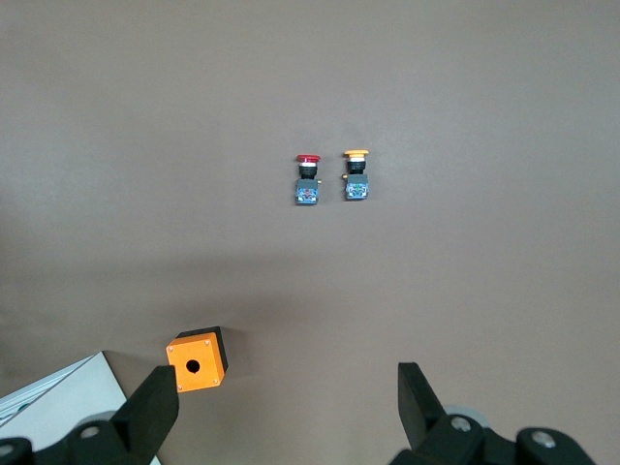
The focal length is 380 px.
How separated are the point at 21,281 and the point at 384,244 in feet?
2.035

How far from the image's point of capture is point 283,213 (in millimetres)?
623

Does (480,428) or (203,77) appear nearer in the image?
(480,428)

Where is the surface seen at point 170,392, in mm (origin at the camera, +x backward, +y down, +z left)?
(-145, 62, 55)

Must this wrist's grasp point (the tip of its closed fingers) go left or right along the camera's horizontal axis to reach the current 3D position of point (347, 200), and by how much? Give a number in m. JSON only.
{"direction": "right", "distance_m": 0.069}

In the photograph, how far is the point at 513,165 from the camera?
24.10 inches

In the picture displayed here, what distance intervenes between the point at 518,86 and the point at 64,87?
2.412ft

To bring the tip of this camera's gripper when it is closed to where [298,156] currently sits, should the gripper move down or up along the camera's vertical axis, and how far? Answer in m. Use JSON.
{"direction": "up", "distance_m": 0.182}

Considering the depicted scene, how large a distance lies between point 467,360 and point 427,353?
0.071 meters

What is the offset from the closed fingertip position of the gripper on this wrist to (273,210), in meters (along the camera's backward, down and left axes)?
(-0.459, -0.098, 0.053)

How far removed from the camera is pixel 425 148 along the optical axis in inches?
24.02

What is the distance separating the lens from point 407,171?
0.614m

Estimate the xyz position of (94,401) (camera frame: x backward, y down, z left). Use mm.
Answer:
(-573, 259, 336)

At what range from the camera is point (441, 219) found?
62.2 cm

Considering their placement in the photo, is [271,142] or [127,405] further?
[271,142]

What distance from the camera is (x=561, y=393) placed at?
653 millimetres

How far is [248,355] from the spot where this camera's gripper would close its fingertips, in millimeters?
517

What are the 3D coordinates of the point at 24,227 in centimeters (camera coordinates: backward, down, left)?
(-62.6, -1.2, 48.5)

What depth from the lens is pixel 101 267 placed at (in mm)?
633

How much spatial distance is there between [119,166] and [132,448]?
0.593 meters

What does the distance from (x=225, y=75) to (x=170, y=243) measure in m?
0.291

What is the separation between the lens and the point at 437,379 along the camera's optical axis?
65.1 cm

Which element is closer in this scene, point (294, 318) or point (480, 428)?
point (480, 428)

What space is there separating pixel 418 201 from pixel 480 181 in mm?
105

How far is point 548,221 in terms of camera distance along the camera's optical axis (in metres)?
0.621
